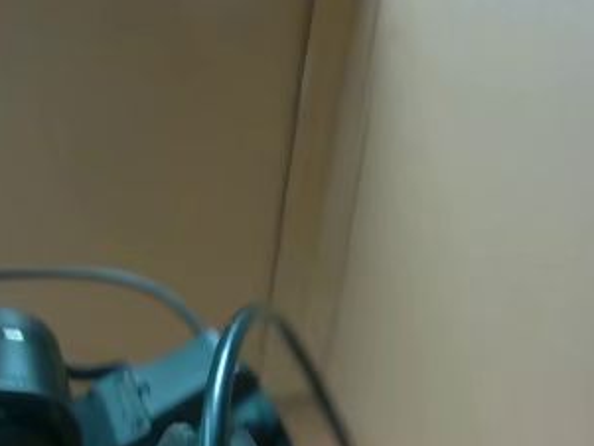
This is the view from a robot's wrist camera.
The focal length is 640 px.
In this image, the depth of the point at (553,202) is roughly 61.7 centimeters.
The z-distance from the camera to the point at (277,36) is 78.9 centimeters.
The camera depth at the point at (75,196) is 76.2 centimeters.
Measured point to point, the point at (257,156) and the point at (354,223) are 19.1 centimeters apart.
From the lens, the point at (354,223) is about 93.9 centimeters away.
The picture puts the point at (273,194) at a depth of 86.1 centimeters.
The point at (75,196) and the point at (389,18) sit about 45.3 centimeters from each other.
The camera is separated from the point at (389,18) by 82.9 centimeters.
